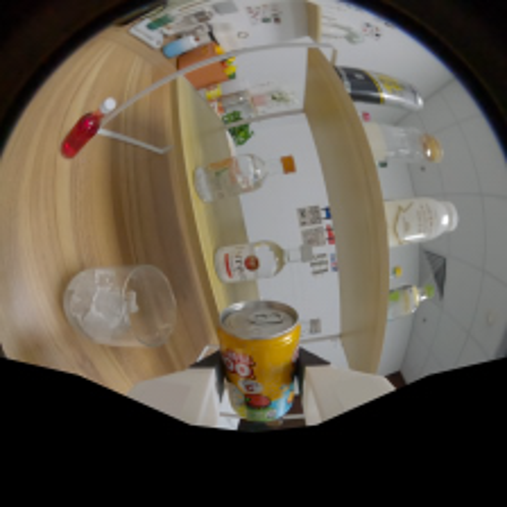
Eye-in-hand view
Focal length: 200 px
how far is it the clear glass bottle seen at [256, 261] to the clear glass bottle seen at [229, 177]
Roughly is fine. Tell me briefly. Around 8 cm.
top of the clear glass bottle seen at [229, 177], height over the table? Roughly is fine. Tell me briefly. Its top is 25 cm up.
